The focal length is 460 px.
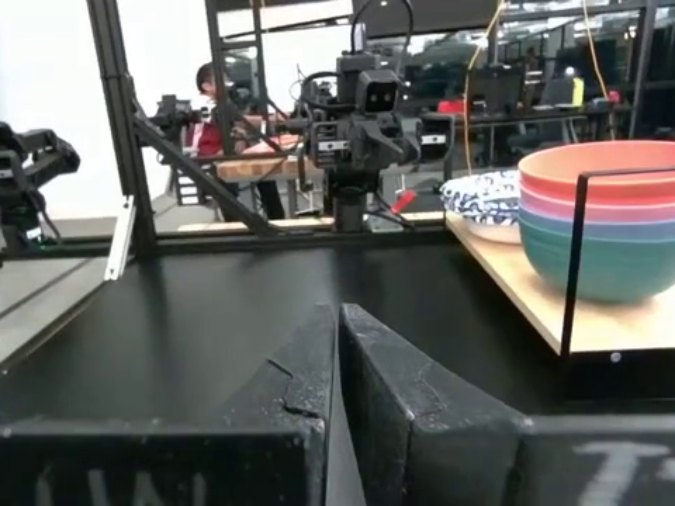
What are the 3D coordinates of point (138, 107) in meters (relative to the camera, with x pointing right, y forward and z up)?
(-0.313, 0.699, 0.229)

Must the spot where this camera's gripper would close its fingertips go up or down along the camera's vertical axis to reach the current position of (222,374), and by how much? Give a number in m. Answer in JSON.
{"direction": "down", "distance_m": 0.094}

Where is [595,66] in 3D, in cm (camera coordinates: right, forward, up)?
(210.2, 391.8, 152.6)

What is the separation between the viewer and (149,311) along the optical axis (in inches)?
21.68

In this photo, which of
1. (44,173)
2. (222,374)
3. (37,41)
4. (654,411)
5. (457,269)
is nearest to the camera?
(654,411)

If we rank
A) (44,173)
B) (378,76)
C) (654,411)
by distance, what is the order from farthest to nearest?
(44,173) → (378,76) → (654,411)

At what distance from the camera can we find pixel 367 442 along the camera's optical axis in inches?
3.27

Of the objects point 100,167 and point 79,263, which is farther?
point 100,167

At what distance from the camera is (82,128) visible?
3516 millimetres

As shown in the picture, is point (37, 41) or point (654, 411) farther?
point (37, 41)

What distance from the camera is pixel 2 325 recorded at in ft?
7.26

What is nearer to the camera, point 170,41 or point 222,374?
point 222,374

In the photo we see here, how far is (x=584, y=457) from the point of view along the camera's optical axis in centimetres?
3.8

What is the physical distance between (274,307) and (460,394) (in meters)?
0.49

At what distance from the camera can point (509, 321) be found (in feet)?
1.61

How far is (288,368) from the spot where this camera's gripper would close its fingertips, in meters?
0.04

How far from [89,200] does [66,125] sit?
616mm

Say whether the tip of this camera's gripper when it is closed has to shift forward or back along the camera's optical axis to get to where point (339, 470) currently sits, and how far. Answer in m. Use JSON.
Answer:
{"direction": "forward", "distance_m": 0.203}

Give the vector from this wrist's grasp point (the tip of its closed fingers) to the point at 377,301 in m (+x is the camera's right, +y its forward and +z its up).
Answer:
(0.044, 0.439, -0.038)

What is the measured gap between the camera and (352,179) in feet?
2.38

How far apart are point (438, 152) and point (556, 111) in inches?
142.18

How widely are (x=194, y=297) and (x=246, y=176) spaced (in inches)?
47.76

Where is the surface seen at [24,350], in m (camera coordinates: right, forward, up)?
(-0.340, 0.471, -0.106)

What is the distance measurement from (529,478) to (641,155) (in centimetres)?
49.6

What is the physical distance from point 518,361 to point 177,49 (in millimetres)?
3766

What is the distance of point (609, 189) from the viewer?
35.6 centimetres

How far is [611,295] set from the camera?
399 millimetres
